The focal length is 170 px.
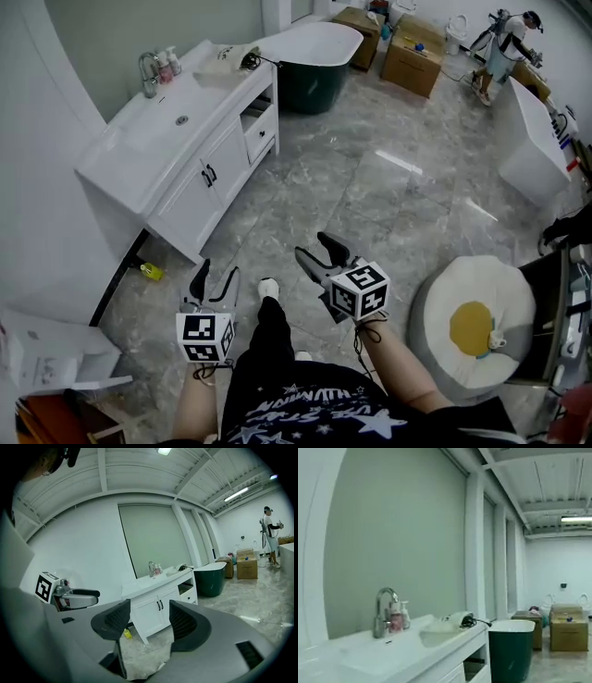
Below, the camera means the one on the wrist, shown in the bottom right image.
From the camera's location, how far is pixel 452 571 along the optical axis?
1.945m

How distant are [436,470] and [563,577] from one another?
399.0 centimetres

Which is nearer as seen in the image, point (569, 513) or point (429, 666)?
point (429, 666)

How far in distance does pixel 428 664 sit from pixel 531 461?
286.3 centimetres

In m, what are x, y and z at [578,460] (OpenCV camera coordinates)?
(1.707, -1.708, 1.874)

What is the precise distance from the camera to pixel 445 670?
26.38 inches

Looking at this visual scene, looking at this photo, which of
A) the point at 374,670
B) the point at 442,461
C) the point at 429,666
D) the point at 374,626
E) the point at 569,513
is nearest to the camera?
the point at 374,670

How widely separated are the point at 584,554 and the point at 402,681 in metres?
4.929

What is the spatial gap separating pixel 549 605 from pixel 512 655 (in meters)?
3.456

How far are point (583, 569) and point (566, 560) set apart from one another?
1.795 ft

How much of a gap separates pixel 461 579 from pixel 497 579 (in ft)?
3.706

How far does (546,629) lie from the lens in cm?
280.8

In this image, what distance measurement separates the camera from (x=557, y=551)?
13.213 ft

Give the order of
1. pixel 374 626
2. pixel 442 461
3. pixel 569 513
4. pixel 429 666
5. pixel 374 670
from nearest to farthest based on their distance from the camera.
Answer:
1. pixel 374 670
2. pixel 429 666
3. pixel 374 626
4. pixel 442 461
5. pixel 569 513

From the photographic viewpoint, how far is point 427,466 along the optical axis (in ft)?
5.595

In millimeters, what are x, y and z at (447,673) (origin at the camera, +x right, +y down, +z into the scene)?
(-21, 456, 677)

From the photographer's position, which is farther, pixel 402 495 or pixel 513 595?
pixel 513 595

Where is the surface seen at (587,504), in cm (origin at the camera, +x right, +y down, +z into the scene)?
(263.2, -140.7, 259.1)

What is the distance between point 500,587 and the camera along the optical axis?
114.69 inches

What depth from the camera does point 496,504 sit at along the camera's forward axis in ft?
10.326

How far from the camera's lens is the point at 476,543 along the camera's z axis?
2.145 meters

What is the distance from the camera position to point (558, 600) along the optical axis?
12.546ft

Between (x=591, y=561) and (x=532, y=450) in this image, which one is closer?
(x=532, y=450)
